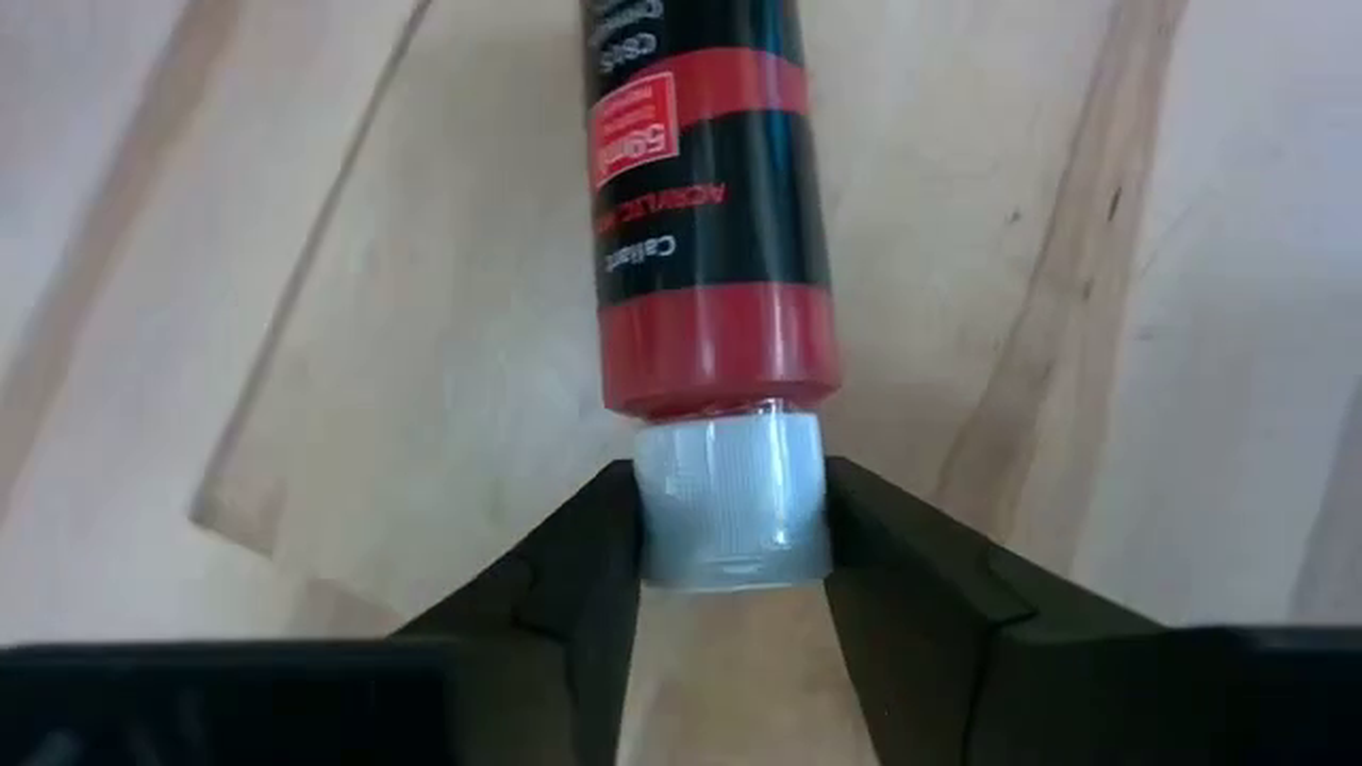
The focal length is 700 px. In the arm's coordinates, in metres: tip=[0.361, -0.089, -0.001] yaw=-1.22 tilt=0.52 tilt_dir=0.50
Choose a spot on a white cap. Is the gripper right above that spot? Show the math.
White cap: pixel (726, 469)
Going straight down, the gripper lands at: (743, 496)
Offset right in the picture ≈ -0.003 m
Offset up in the picture ≈ 0.003 m
Picture right, in the arm's axes = (cos(yaw), sin(yaw)) = (cos(-1.22), sin(-1.22)) = (0.344, -0.939)
Picture up, in the arm's axes = (-sin(yaw), cos(yaw)) = (0.939, 0.344)
Move = offset right × picture right + offset up × picture up = -0.003 × (0.344, -0.939) + 0.003 × (0.939, 0.344) = (0.002, 0.004) m
Goal = tip + move = (0.361, -0.089) + (0.002, 0.004) = (0.363, -0.085) m
Length of the move = √(0.002² + 0.004²) = 0.004 m
Lined up (within 0.02 m)? 0.004 < 0.02, so yes
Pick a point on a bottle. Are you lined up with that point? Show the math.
Bottle: pixel (720, 369)
Going straight down, the gripper lands at: (743, 496)
Offset right in the picture ≈ -0.004 m
Offset up in the picture ≈ 0.016 m
Picture right, in the arm's axes = (cos(yaw), sin(yaw)) = (cos(-1.22), sin(-1.22)) = (0.344, -0.939)
Picture up, in the arm's axes = (-sin(yaw), cos(yaw)) = (0.939, 0.344)
Move = offset right × picture right + offset up × picture up = -0.004 × (0.344, -0.939) + 0.016 × (0.939, 0.344) = (0.014, 0.009) m
Goal = tip + move = (0.361, -0.089) + (0.014, 0.009) = (0.375, -0.080) m
Length of the move = √(0.014² + 0.009²) = 0.017 m
Lined up (within 0.02 m)? 0.017 < 0.02, so yes
